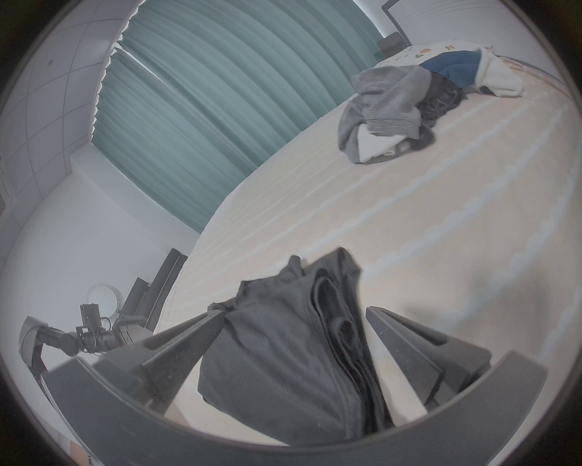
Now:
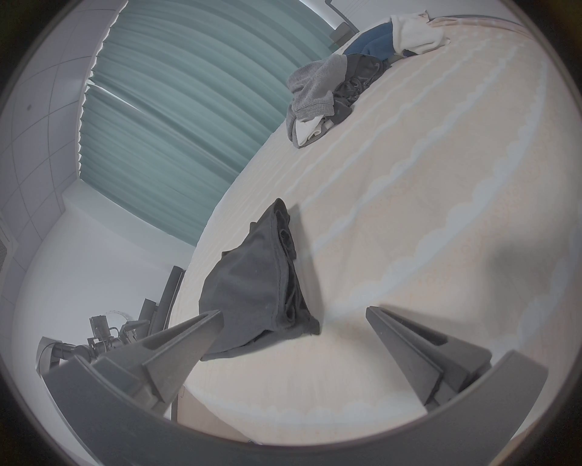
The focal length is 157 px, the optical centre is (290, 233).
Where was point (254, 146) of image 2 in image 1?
[279, 141]
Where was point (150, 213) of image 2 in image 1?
[157, 191]
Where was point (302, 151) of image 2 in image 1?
[364, 170]
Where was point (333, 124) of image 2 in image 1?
[410, 148]
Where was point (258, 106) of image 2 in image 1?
[290, 100]
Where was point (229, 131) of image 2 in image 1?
[255, 121]
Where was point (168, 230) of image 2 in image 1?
[173, 211]
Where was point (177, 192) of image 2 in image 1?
[188, 175]
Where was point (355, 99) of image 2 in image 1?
[433, 125]
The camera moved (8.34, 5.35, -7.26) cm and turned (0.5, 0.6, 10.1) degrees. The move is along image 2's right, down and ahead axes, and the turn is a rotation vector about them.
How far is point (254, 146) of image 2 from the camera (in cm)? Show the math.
Same point in image 1: (279, 141)
Lens distortion: too large to triangulate
Estimated depth ≈ 145.3 cm
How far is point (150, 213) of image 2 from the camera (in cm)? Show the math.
Same point in image 1: (157, 191)
Lens distortion: too large to triangulate
Estimated depth ≈ 190.4 cm
